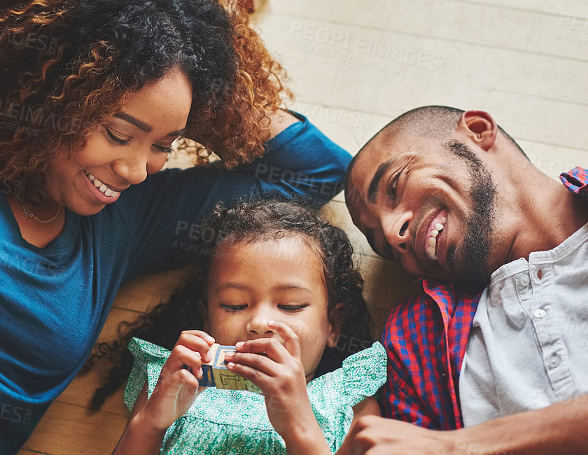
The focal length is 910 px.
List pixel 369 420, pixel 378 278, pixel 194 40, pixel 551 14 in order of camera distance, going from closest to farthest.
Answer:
1. pixel 369 420
2. pixel 194 40
3. pixel 378 278
4. pixel 551 14

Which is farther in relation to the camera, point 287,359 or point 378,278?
point 378,278

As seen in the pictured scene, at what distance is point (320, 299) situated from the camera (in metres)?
1.95

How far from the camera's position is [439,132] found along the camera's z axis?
214 cm

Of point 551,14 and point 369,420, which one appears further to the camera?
point 551,14

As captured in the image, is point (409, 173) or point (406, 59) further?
point (406, 59)

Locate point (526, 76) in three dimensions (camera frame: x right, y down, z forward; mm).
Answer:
(648, -421, 2654)

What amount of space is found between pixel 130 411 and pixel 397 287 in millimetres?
743

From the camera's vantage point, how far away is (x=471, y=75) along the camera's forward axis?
2661mm

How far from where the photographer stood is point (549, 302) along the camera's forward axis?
1.88 m

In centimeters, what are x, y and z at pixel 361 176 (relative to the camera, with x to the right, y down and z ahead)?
(16, -12, 214)

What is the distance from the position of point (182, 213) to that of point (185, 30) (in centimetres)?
47

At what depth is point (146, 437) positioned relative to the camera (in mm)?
1754

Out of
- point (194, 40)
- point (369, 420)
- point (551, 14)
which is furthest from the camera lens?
point (551, 14)

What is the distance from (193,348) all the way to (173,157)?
2.94 ft

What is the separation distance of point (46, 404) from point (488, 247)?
1.01m

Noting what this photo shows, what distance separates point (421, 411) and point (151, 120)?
82 cm

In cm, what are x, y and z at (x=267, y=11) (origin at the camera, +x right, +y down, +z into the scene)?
(-8, -66, 283)

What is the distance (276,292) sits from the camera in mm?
1883

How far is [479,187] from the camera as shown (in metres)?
2.02

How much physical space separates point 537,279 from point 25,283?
1046 mm

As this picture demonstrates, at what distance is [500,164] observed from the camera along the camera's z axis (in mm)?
2081

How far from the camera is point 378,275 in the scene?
2.33 metres
